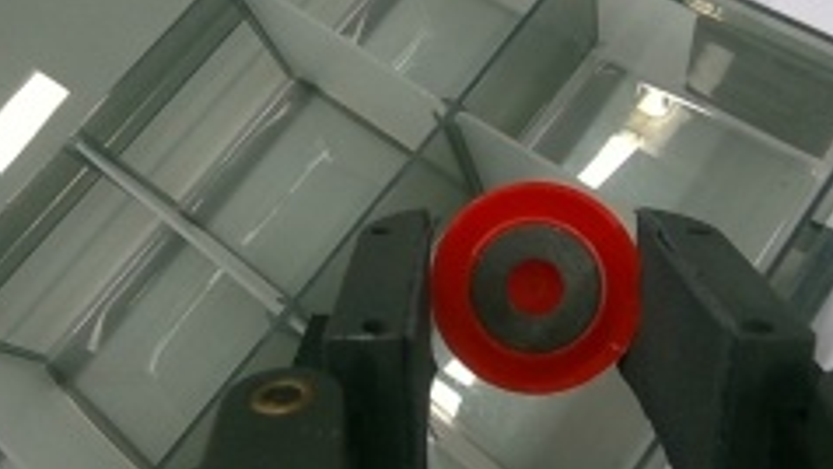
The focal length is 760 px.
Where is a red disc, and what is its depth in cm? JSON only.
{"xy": [551, 204], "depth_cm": 8.8}
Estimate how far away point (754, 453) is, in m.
0.073
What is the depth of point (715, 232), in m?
0.090
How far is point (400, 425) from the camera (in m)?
0.072
